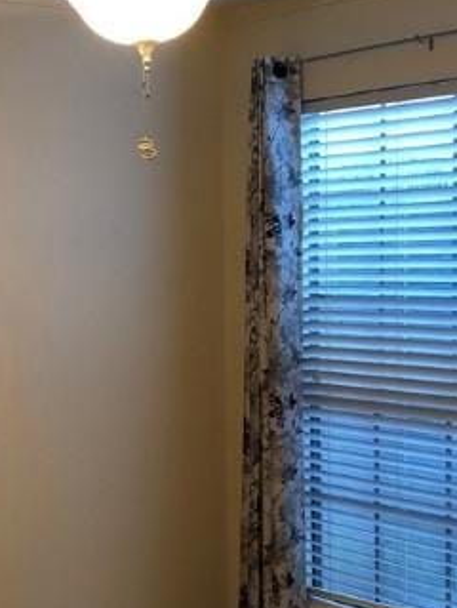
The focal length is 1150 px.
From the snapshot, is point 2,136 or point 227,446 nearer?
point 2,136

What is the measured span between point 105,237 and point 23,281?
37cm

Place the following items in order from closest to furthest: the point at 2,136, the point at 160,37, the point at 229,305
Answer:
the point at 160,37 → the point at 2,136 → the point at 229,305

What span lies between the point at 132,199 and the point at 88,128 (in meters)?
0.30

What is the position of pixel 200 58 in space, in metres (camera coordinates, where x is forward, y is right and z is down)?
(4.29, -0.10, -0.90)

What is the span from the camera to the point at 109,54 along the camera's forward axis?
3983 mm

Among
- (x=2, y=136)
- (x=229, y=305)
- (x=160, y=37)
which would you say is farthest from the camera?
(x=229, y=305)

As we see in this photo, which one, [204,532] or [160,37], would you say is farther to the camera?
[204,532]

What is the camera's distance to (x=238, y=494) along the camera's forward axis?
14.3 feet

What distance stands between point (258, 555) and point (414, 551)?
1.92ft

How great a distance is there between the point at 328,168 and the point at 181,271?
65 centimetres

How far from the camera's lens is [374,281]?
390 centimetres

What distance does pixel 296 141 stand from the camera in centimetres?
403

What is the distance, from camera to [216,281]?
4.35 m

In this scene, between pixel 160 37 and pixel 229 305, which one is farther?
pixel 229 305

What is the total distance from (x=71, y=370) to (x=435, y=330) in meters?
1.20

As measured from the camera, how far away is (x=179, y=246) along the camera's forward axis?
4.21m

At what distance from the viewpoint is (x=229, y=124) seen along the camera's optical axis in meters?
4.33

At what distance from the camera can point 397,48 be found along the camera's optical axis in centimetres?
379

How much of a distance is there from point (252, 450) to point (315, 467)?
23cm

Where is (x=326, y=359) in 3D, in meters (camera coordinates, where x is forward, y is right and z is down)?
(4.06, 0.34, 0.19)

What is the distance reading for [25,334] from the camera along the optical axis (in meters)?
3.77

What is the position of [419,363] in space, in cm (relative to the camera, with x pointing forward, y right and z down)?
(377, 61, 19)
